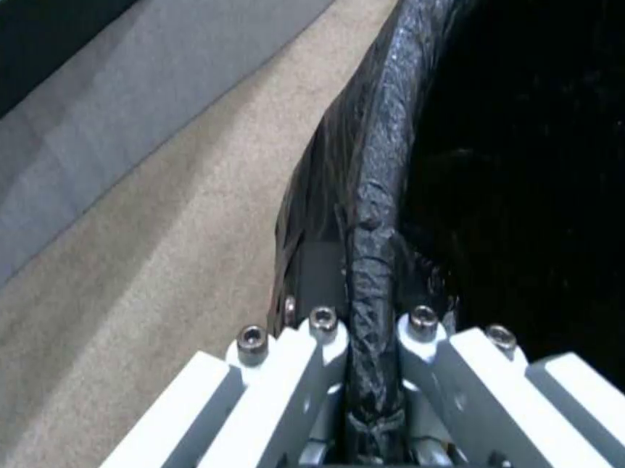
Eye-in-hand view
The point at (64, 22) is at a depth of 316 mm.
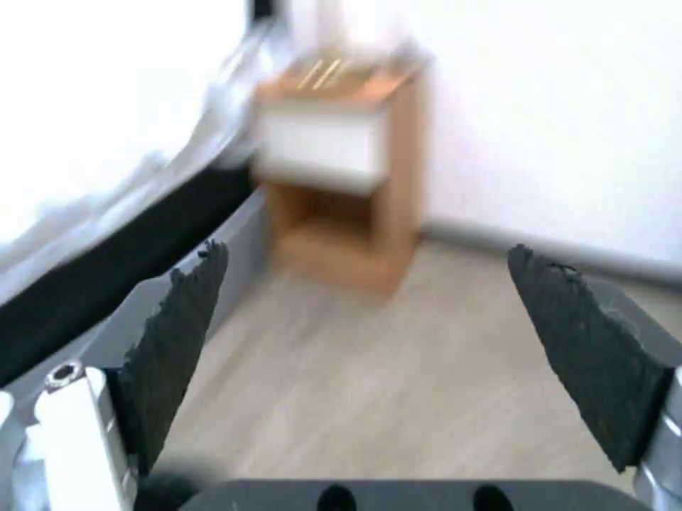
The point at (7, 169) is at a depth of 556 mm.
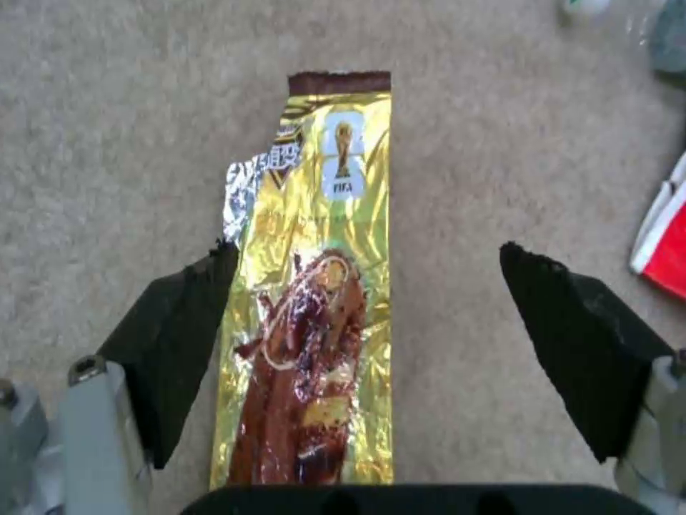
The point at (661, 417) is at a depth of 72 mm.
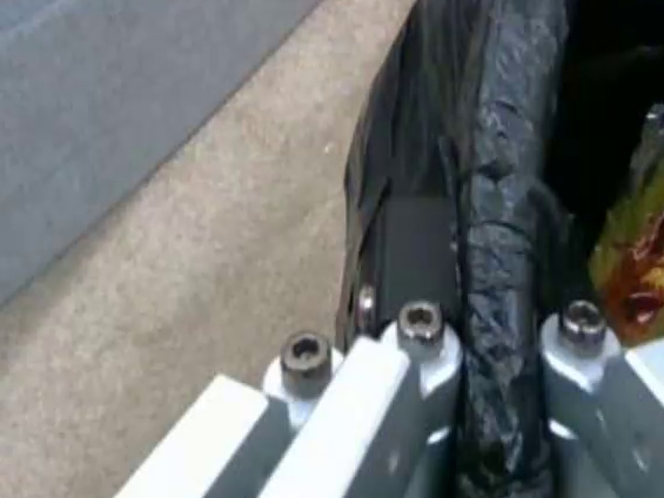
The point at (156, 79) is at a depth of 494 mm.
